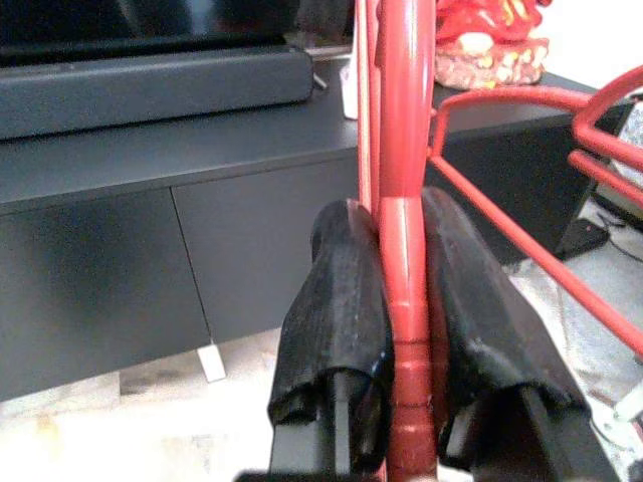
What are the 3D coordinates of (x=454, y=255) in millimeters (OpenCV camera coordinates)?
(23, 3, 69)

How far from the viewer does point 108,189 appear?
49.2cm

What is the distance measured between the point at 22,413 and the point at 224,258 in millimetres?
613

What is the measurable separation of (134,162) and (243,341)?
0.578 meters

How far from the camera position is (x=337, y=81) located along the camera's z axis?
2.549 feet

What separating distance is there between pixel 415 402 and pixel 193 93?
2.095 ft

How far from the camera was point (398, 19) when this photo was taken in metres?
0.072

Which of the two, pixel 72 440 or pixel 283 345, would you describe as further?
pixel 72 440

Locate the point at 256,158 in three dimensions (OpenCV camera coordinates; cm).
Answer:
(-8.7, -10.4, 53.7)

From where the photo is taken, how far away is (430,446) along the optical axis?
0.068 meters

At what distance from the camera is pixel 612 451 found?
24.93 inches

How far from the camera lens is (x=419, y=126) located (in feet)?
0.242

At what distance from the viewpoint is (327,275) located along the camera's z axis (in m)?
0.068

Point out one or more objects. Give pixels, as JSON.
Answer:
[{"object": "red hanger", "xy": [405, 252]}]

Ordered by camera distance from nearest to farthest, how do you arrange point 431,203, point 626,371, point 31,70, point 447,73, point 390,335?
point 390,335
point 431,203
point 31,70
point 447,73
point 626,371

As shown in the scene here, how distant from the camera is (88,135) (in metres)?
0.593

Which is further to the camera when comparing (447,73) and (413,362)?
(447,73)

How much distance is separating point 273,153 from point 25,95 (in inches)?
13.64
